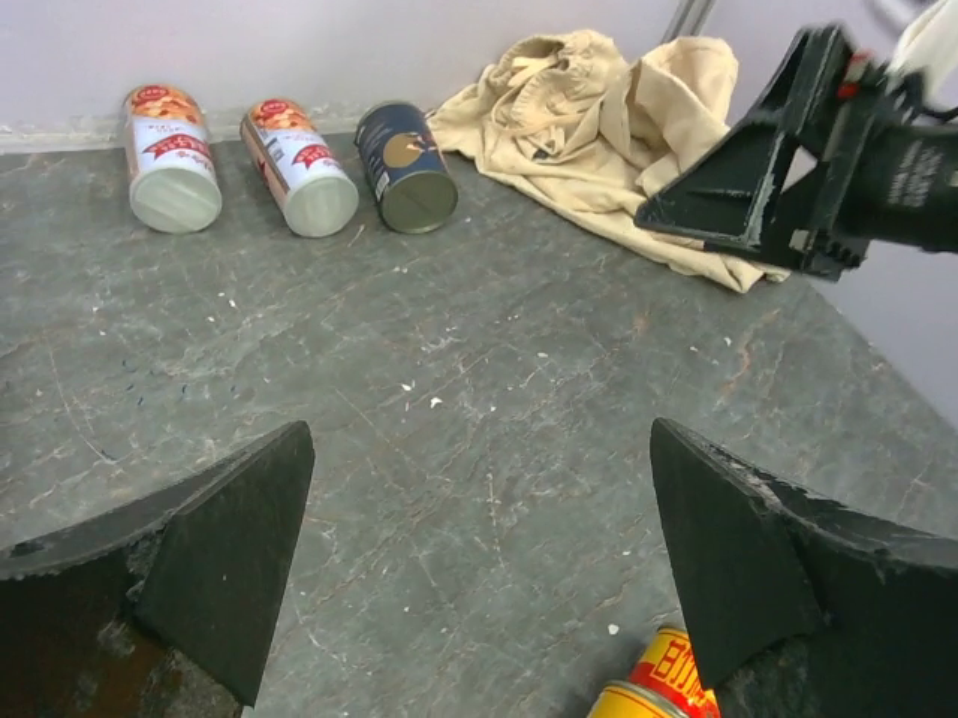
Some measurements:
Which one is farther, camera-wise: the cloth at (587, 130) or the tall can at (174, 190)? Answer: The cloth
